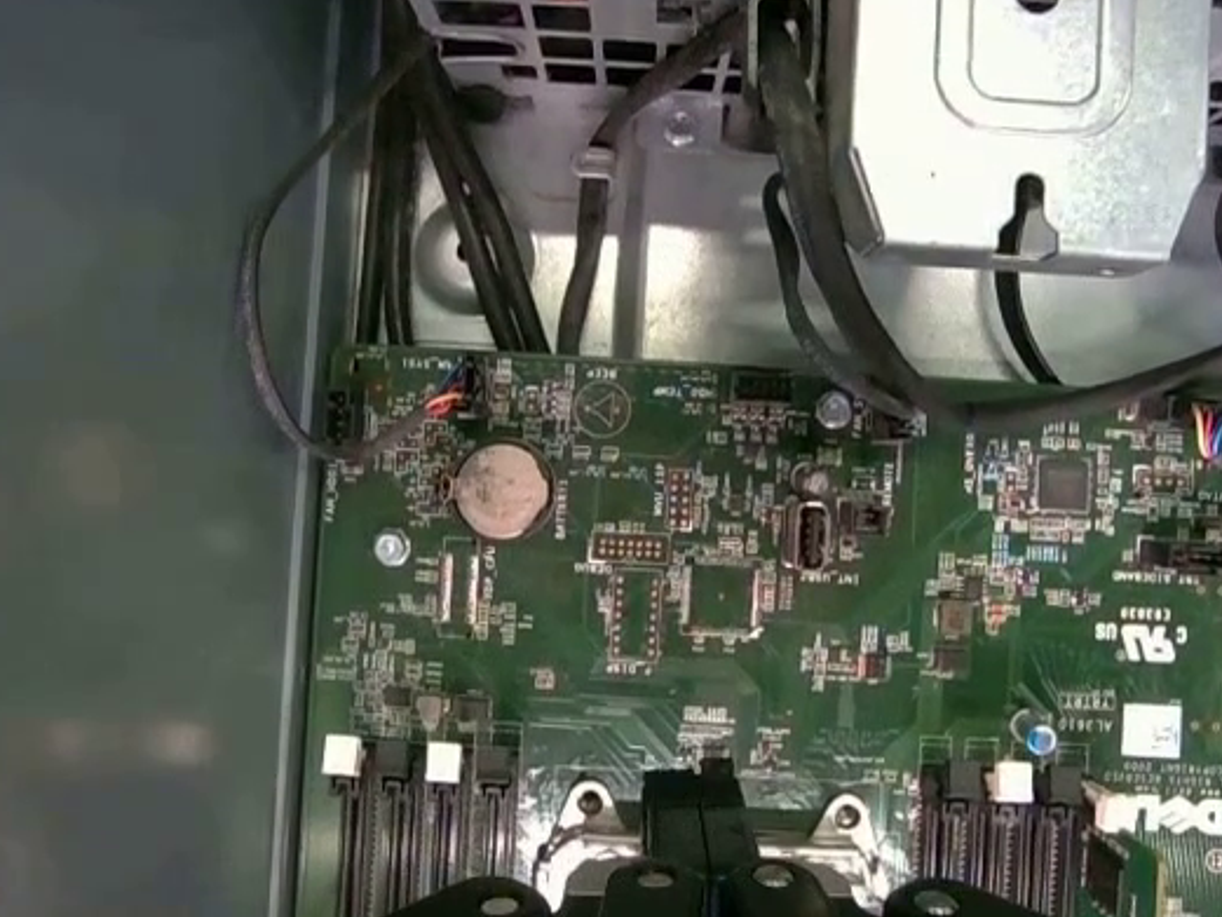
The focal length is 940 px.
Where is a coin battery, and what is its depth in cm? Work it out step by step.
Position in the image: (507, 491)
Edge pixels: (471, 527), (531, 452)
Span in the image = sqrt((531 - 471)^2 + (527 - 452)^2) = 96 px
Real span ≈ 2.0 cm
Depth = focal length * real span / span in the image = 940 * 2.0 / 96 = 19.6 cm
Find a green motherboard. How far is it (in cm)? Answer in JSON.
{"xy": [669, 606], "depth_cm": 20.3}
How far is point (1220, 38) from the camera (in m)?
0.170
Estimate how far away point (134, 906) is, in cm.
13.8
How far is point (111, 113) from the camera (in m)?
0.119
